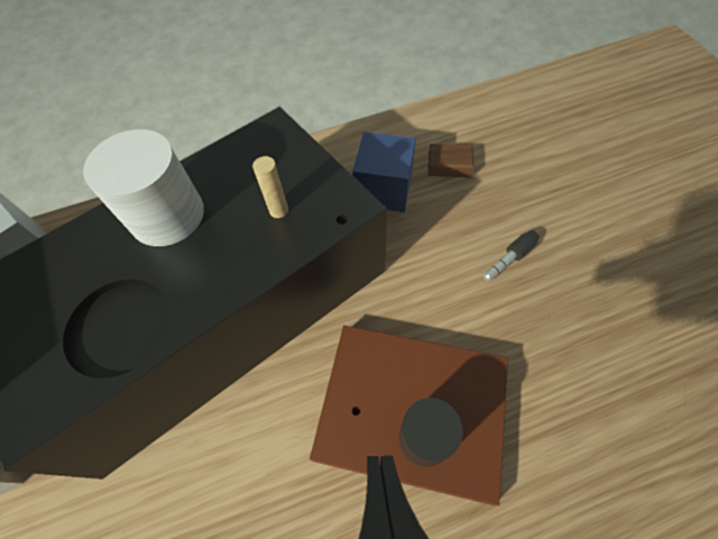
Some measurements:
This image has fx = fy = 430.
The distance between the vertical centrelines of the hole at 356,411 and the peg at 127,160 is 14.5 centimeters.
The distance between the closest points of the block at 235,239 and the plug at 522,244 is 6.9 centimeters.
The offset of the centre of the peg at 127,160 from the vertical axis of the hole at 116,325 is 6.9 centimeters.
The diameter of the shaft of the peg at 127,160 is 4.2 centimeters.
